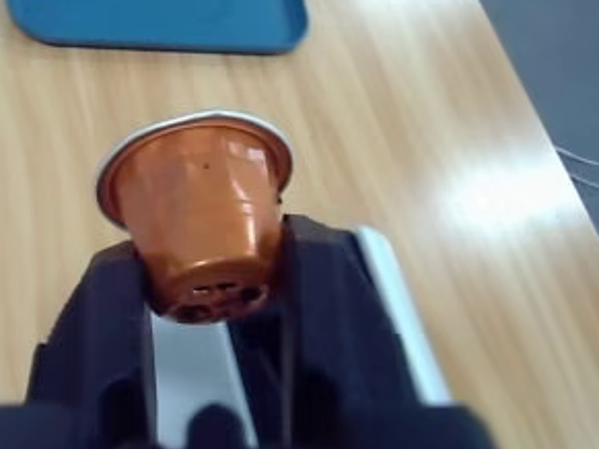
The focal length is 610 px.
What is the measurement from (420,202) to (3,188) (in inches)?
12.22

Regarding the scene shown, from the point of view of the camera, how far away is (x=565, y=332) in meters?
0.485

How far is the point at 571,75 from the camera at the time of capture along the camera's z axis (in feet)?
6.052

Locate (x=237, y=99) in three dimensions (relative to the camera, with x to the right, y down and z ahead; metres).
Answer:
(-0.049, -0.098, 0.485)

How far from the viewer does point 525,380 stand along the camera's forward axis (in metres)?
0.455

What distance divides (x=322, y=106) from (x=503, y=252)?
182 millimetres

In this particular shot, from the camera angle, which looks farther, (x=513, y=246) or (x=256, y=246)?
(x=513, y=246)

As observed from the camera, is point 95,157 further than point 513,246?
No

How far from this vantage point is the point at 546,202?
53.8 centimetres

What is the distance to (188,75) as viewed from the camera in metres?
0.481

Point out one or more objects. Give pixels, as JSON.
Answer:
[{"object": "orange capsule", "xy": [194, 198]}]

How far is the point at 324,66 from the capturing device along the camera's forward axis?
53.0 cm

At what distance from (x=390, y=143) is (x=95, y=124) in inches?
9.21

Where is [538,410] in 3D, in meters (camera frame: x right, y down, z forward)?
(0.165, 0.131, 0.447)

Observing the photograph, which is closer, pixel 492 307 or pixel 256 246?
pixel 256 246

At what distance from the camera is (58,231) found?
0.389 meters

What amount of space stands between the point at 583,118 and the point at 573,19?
0.370 meters

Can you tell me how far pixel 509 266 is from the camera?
1.630ft
